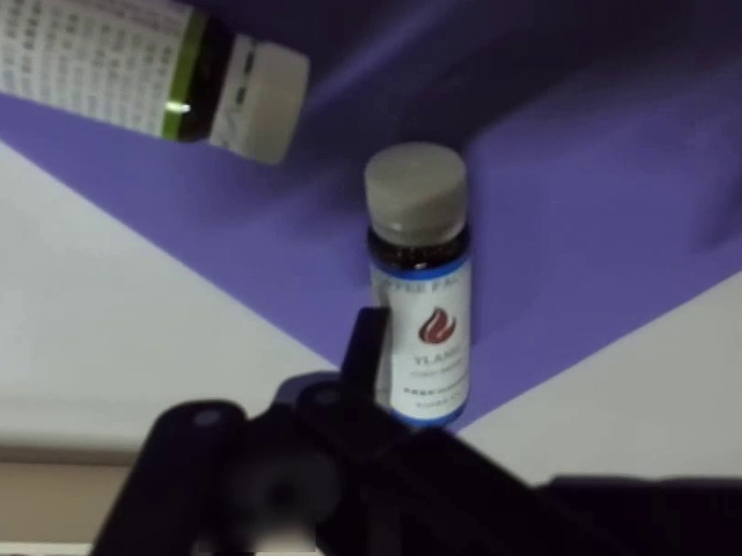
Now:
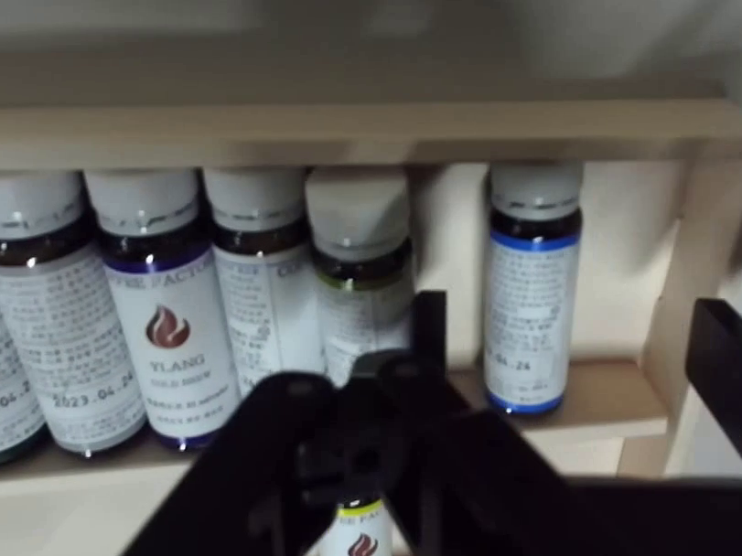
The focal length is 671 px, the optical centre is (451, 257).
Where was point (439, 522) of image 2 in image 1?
on the gripper
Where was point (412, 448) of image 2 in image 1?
on the gripper
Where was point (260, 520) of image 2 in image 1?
on the gripper
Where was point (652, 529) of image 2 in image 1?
on the gripper
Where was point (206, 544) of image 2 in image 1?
on the gripper
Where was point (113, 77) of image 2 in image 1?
out of view
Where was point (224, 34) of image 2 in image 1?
out of view
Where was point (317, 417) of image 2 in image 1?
on the gripper
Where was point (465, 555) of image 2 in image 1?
on the gripper
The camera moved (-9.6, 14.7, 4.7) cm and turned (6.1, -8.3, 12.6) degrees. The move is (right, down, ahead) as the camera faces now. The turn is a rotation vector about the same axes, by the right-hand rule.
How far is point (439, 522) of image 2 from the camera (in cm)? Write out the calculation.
Match in image 1: it moves with the camera, so can't triangulate
Depth: about 10.4 cm
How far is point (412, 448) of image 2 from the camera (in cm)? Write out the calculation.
Match in image 1: it moves with the camera, so can't triangulate
Depth: about 10.7 cm
